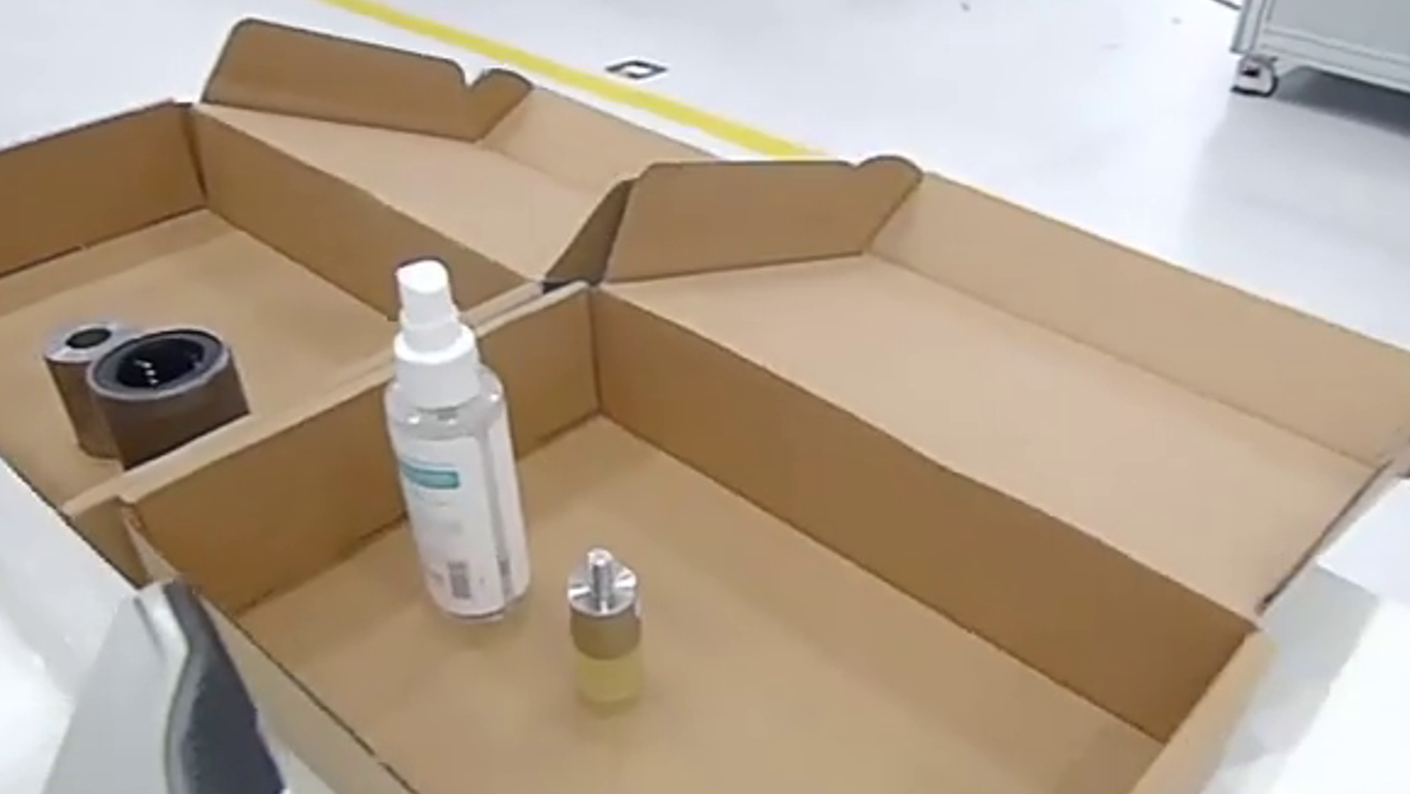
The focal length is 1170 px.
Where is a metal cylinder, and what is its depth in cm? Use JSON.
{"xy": [164, 390], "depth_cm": 43.3}
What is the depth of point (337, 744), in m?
0.347
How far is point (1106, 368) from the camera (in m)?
0.573
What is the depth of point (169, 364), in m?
0.468
